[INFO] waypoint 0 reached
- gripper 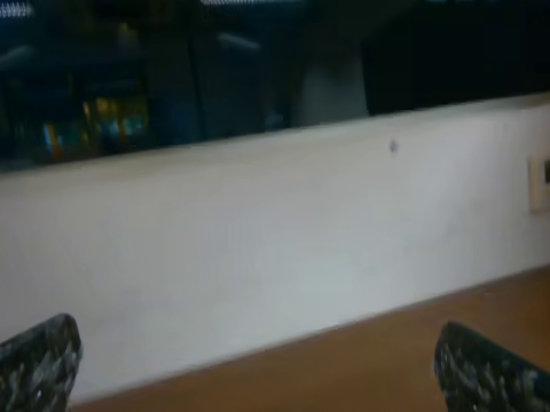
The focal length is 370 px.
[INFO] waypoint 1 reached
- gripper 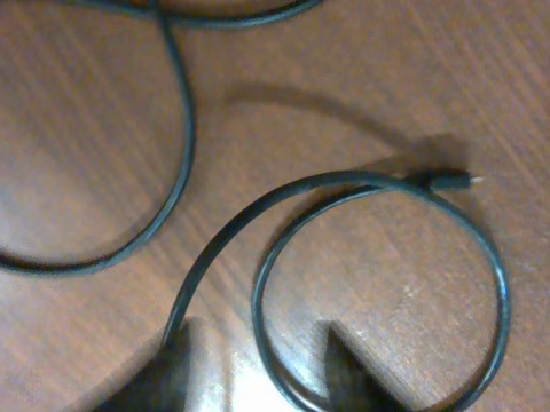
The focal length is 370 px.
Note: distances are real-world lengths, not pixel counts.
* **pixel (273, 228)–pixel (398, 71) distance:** 10 cm
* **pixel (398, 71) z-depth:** 18 cm
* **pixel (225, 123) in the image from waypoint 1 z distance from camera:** 18 cm
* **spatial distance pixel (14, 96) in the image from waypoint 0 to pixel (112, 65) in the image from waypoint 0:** 16 cm
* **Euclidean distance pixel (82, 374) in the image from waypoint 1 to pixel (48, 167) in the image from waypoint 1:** 12 cm
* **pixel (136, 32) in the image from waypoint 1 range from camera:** 17 cm
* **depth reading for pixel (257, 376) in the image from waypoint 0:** 61 cm
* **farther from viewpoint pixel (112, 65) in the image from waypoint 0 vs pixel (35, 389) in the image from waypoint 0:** pixel (112, 65) in the image from waypoint 0
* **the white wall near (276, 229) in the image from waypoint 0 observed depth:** 68 cm
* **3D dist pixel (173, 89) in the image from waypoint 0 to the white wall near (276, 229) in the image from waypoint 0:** 31 cm
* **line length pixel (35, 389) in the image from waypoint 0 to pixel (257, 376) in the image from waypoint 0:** 59 cm
